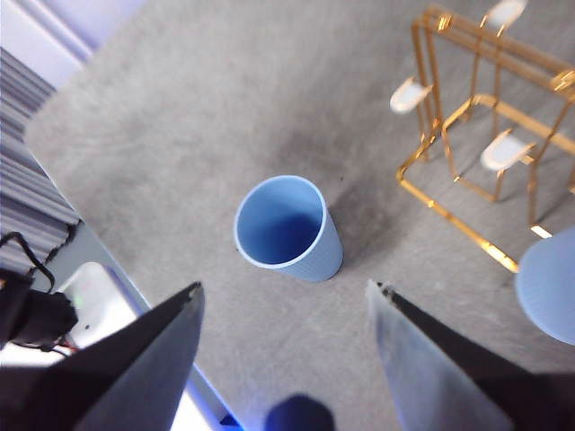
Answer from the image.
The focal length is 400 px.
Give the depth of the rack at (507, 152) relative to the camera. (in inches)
10.1 inches
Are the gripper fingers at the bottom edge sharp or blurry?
Blurry
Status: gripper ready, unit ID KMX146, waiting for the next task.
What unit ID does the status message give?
The unit ID is KMX146.
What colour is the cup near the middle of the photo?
The cup near the middle is blue.
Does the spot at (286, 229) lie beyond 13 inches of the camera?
yes
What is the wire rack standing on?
A tabletop
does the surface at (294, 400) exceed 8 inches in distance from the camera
yes
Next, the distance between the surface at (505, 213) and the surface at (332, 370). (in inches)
8.6 inches
